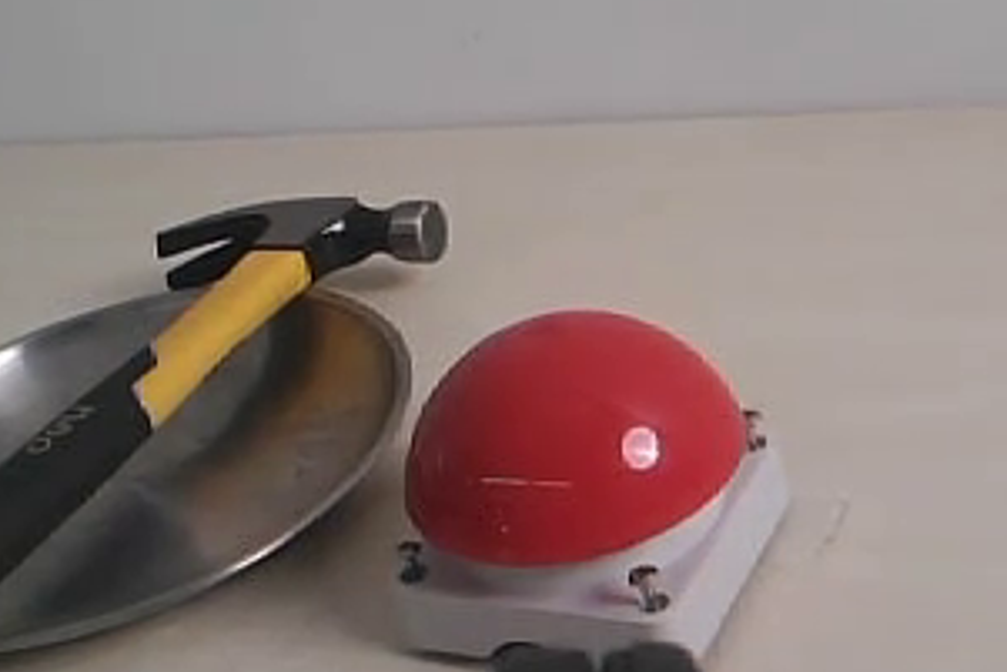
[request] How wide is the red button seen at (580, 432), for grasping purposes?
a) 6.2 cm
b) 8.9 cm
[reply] b
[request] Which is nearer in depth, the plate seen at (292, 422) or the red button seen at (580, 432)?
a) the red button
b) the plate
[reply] a
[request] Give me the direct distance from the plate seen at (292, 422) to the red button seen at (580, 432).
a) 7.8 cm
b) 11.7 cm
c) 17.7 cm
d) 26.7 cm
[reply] c
